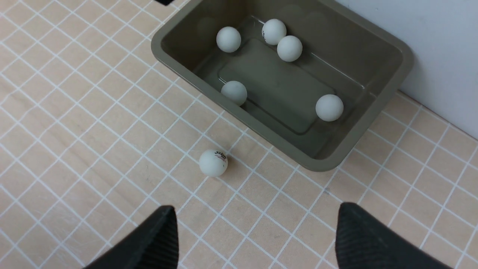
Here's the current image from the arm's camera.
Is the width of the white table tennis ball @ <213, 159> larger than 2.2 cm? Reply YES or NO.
YES
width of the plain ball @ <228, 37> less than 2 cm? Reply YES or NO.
NO
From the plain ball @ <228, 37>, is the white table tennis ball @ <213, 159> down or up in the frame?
down
